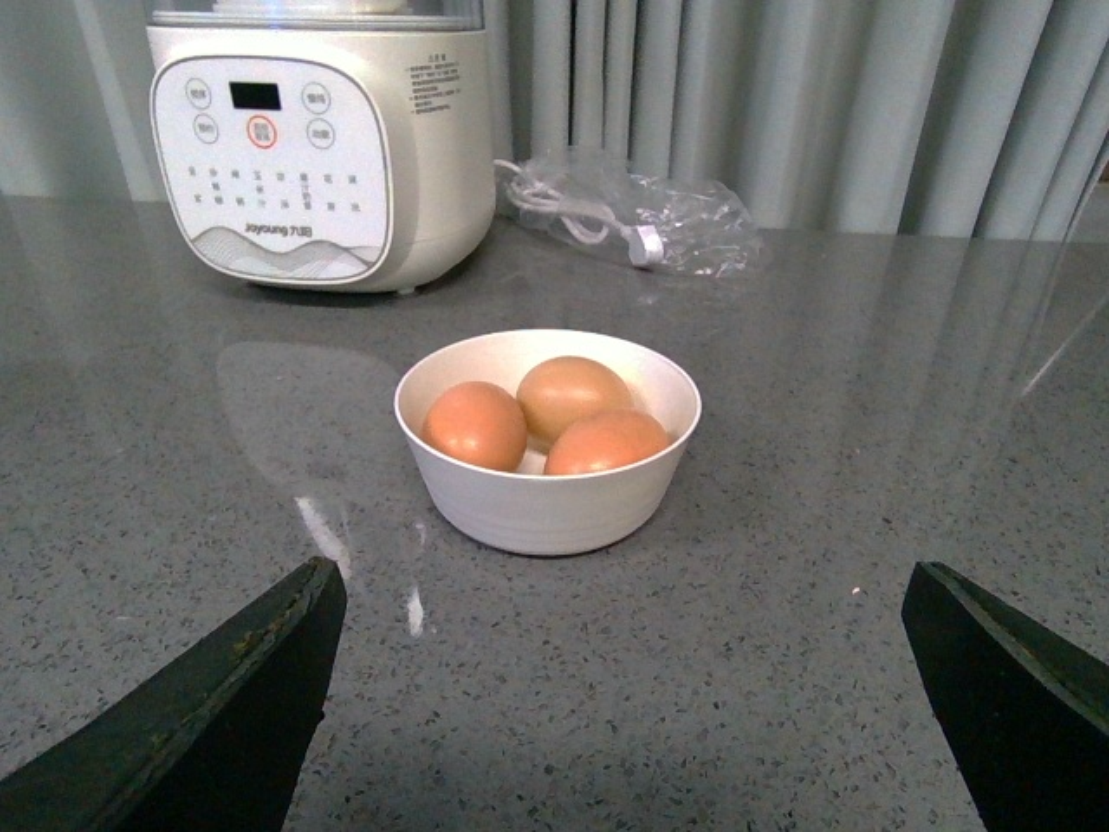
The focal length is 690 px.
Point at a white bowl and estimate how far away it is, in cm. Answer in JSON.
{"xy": [525, 512], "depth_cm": 23.4}
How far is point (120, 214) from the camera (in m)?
0.690
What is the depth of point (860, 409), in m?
0.363
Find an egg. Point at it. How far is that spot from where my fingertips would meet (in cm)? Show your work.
Where the fingertips would meet: at (610, 579), depth: about 10.0 cm
Egg: at (475, 425), depth: about 26.4 cm
Ahead = object depth - fingertip depth = 26.4 - 10.0 = 16.4 cm
Right of the fingertips: about -3.9 cm
Down from the fingertips: about -2.2 cm
Distance = sqrt(ahead^2 + right^2 + down^2) = sqrt(16.4^2 + (-3.9)^2 + (-2.2)^2) = 17.0 cm
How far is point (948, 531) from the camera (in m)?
0.277
